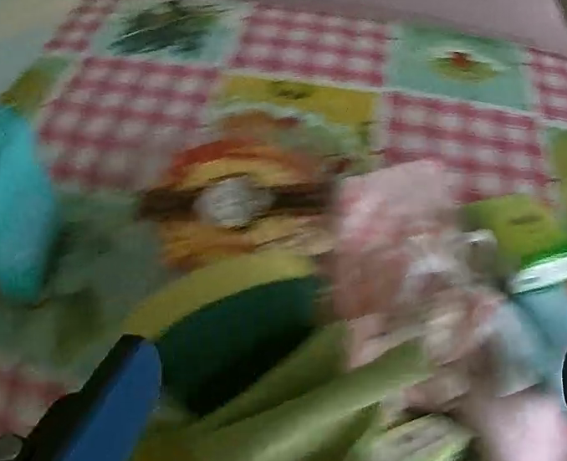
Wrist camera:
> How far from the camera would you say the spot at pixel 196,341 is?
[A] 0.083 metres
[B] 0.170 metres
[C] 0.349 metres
B
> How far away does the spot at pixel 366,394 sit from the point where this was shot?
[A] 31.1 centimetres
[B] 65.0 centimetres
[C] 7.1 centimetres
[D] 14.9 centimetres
D
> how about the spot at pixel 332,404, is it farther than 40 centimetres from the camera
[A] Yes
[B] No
B
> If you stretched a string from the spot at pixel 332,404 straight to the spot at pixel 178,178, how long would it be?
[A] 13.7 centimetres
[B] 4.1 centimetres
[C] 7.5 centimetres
A
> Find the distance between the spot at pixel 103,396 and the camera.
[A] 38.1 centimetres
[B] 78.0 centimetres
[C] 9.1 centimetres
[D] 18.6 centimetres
C
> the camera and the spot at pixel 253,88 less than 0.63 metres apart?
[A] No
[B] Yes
B
